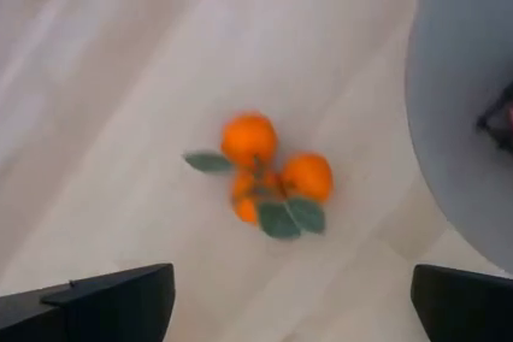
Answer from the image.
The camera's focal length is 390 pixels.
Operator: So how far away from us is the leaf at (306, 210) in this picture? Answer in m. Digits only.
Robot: 0.288
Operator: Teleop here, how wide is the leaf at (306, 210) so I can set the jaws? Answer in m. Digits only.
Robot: 0.025
